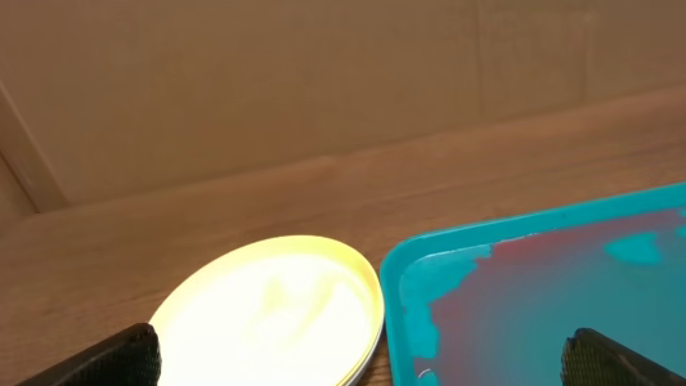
Query: The surface at [518, 40] or the surface at [53, 292], farther from camera?
Result: The surface at [518, 40] is deeper.
Query: How far is the surface at [424, 263] from where the picture was taken?
Result: About 356 mm.
Query: distance camera the surface at [312, 288]
Result: It's about 351 mm away.
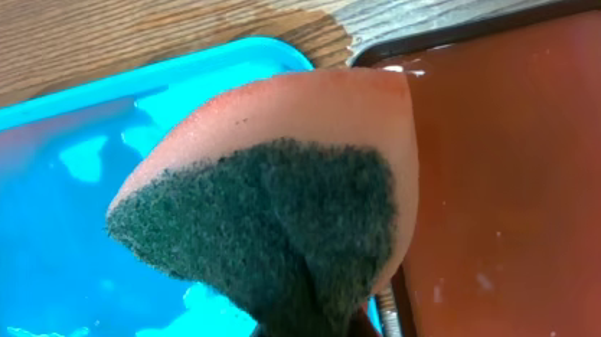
Query: The surface at [250, 199] or the surface at [41, 18], farther from camera?
Result: The surface at [41, 18] is deeper.
Query: How far is the surface at [492, 291] from where the picture was taken?
Result: About 329 mm.
Query: distance camera the surface at [103, 210]
Result: It's about 390 mm away.
